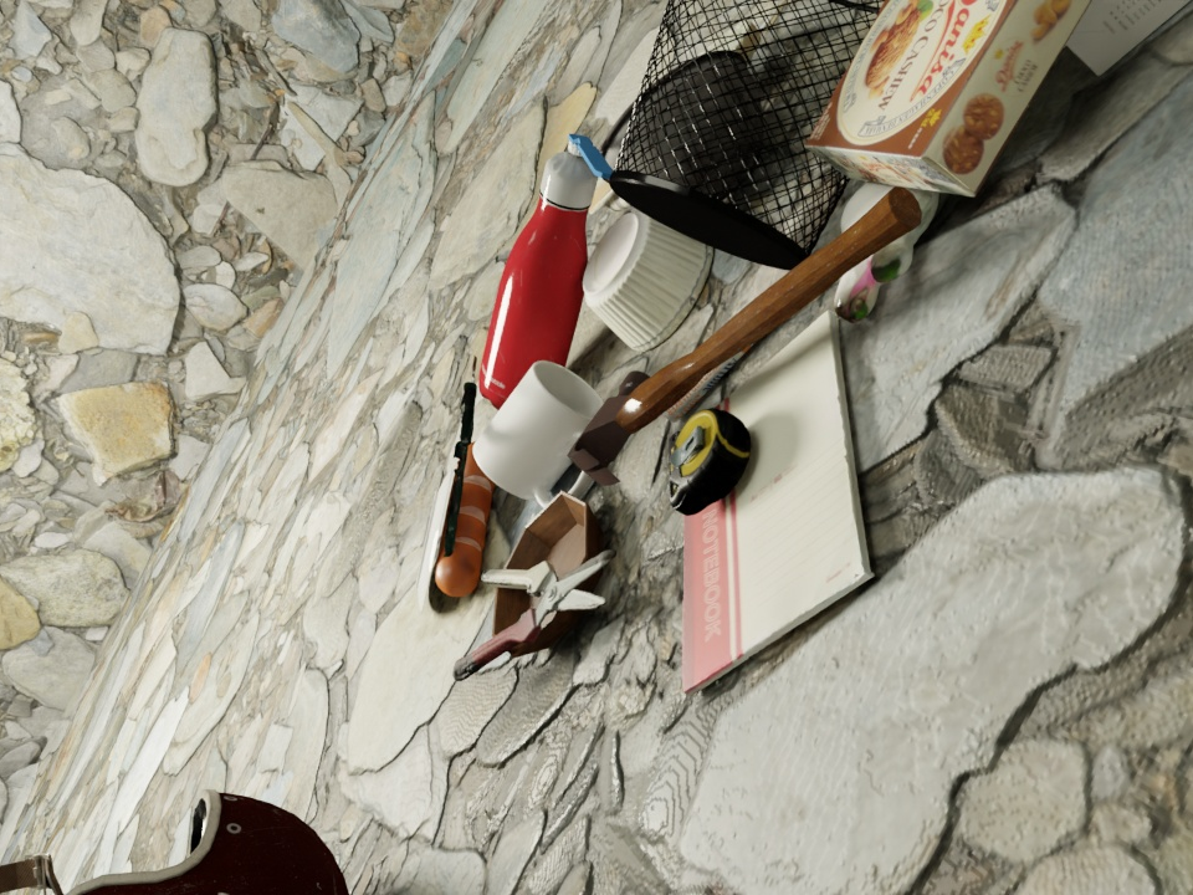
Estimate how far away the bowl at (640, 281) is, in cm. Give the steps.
Endpoints: (682, 234), (626, 345)
Actual size ~ 10.2 cm
Size in pixels = sqrt((682 - 626)**2 + (345 - 234)**2) = 124 px
Focal length ~ 1140 px
Depth = focal length * actual size / size in pixels = 1140 * 10.2 / 124 = 93.8 cm
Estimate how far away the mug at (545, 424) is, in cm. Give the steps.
Endpoints: (568, 368), (502, 489)
Actual size ~ 11.2 cm
Size in pixels = sqrt((568 - 502)**2 + (489 - 368)**2) = 138 px
Depth = focal length * actual size / size in pixels = 1140 * 11.2 / 138 = 92.5 cm
